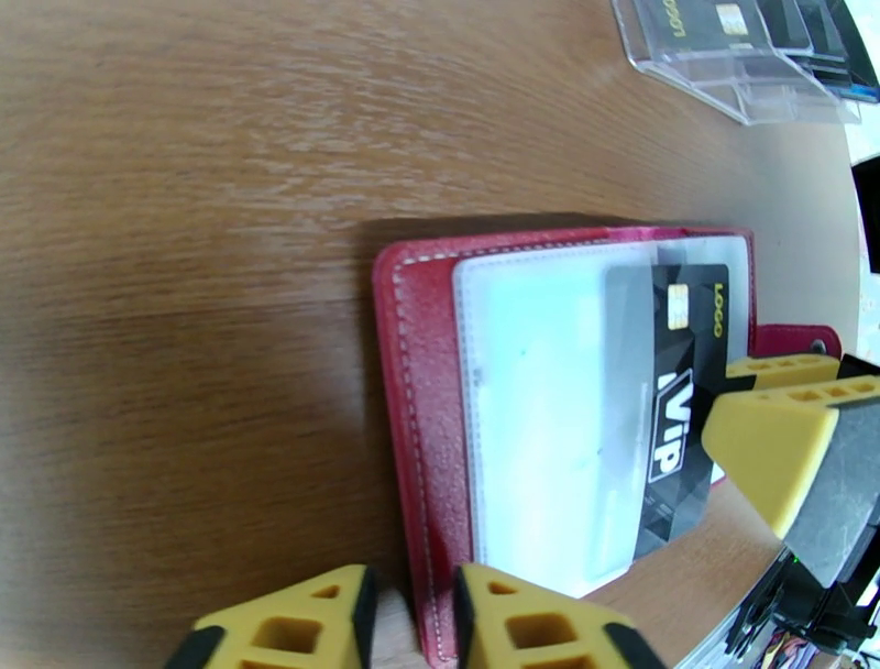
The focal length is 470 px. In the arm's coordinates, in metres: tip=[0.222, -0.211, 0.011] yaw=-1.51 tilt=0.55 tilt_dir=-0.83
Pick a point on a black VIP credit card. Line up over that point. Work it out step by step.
Black VIP credit card: pixel (677, 408)
Where the gripper would land: (432, 574)
Error right in the image ~ 0.071 m
Error up in the image ~ 0.029 m
Image right, in the arm's axes = (cos(yaw), sin(yaw)) = (cos(-1.51), sin(-1.51)) = (0.061, -0.998)
Image up, in the arm's axes = (-sin(yaw), cos(yaw)) = (0.998, 0.061)
Move = error right * image right + error up * image up = 0.071 * (0.061, -0.998) + 0.029 * (0.998, 0.061) = (0.033, -0.069) m
Target = tip + move = (0.222, -0.211) + (0.033, -0.069) = (0.255, -0.280) m
Length of the move = sqrt(0.033**2 + (-0.069)**2) = 0.076 m
Already lined up (within 0.02 m)? 0.076 >= 0.02, so no
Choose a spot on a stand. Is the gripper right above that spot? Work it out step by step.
Stand: pixel (749, 59)
Where the gripper would land: (432, 574)
Error right in the image ~ 0.092 m
Error up in the image ~ 0.134 m
Image right, in the arm's axes = (cos(yaw), sin(yaw)) = (cos(-1.51), sin(-1.51)) = (0.061, -0.998)
Image up, in the arm's axes = (-sin(yaw), cos(yaw)) = (0.998, 0.061)
Move = error right * image right + error up * image up = 0.092 * (0.061, -0.998) + 0.134 * (0.998, 0.061) = (0.139, -0.084) m
Target = tip + move = (0.222, -0.211) + (0.139, -0.084) = (0.361, -0.295) m
Length of the move = sqrt(0.139**2 + (-0.084)**2) = 0.162 m
Lined up (within 0.02 m)? 0.162 >= 0.02, so no
